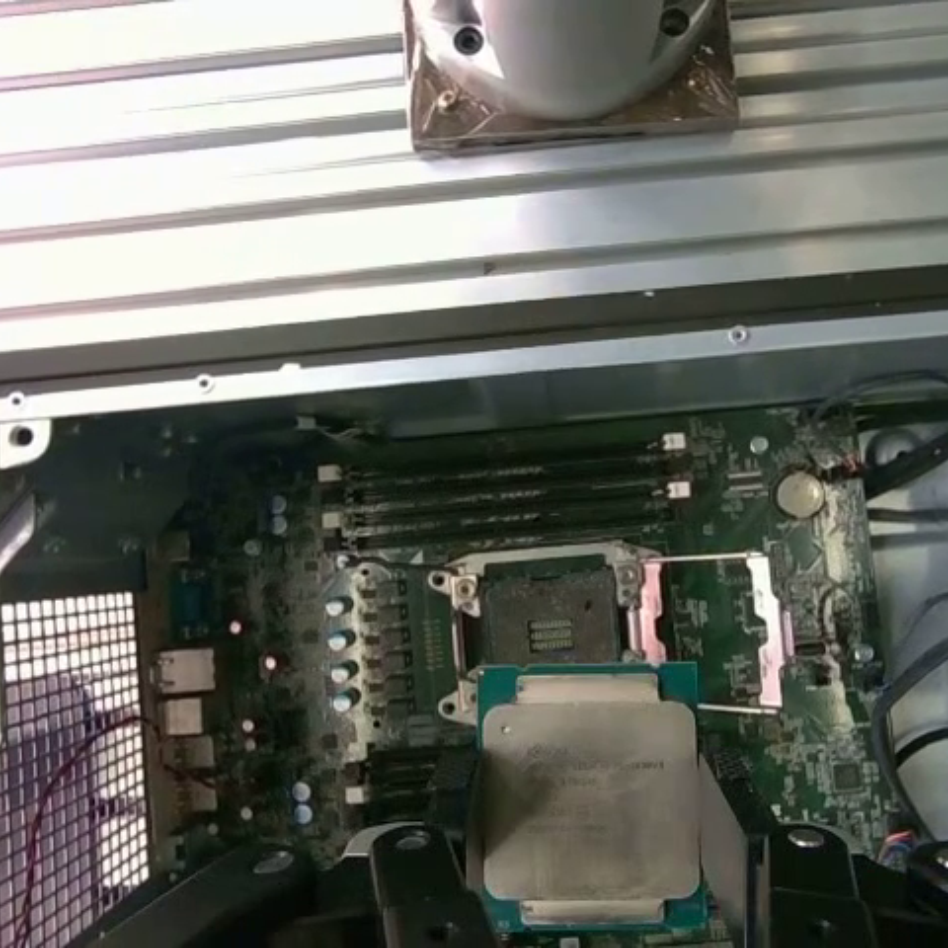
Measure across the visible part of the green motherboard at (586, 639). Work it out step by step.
Physical span ≈ 28.2 cm
Edges: (214, 655), (875, 627)
Apparent span = sqrt((875 - 214)^2 + (655 - 627)^2) = 662 px
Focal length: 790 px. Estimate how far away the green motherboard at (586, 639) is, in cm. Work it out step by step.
Distance from the camera = focal length * physical span / apparent span = 790 * 28.2 / 662 = 33.7 cm
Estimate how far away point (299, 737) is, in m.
0.34
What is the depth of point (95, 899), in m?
0.27
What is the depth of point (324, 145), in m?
0.39
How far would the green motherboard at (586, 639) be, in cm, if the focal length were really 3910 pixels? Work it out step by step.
Distance from the camera = focal length * physical span / apparent span = 3910 * 28.2 / 662 = 166.6 cm
